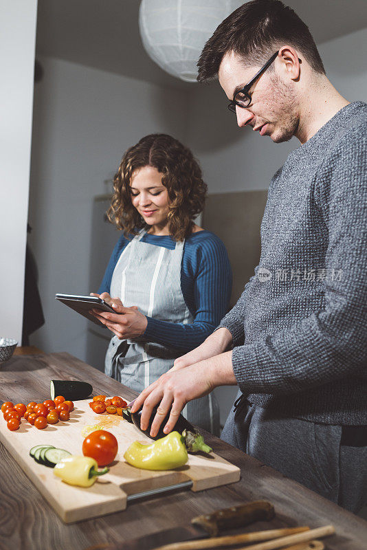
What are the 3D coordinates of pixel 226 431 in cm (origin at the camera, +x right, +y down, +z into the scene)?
(11, 41, 123)

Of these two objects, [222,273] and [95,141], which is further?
[95,141]

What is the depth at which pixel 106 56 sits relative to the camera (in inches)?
138

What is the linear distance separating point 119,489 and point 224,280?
3.48 feet

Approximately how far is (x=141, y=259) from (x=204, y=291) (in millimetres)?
300

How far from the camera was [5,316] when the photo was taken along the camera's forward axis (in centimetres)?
221

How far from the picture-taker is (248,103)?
3.33 feet

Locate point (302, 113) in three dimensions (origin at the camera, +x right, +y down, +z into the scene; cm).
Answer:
(25, -34, 98)

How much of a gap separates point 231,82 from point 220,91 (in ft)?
9.99

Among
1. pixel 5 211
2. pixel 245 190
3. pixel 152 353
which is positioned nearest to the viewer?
pixel 152 353

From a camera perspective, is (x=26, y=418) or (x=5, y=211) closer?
(x=26, y=418)

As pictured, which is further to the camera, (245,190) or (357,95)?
(245,190)

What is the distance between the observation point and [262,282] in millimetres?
1021

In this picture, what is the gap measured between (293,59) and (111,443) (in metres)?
0.83

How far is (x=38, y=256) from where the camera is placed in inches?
141

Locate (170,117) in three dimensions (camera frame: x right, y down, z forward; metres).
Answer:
(-0.12, -1.40, 4.19)

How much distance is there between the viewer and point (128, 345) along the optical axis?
1.71 metres

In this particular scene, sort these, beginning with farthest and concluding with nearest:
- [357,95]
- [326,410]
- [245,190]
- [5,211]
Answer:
[245,190]
[357,95]
[5,211]
[326,410]

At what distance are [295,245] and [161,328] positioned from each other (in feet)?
2.51

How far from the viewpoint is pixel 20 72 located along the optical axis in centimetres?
217

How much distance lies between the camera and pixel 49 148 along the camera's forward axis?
356 centimetres

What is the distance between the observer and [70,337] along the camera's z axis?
3.80 meters

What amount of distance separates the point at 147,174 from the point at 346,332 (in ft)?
3.87
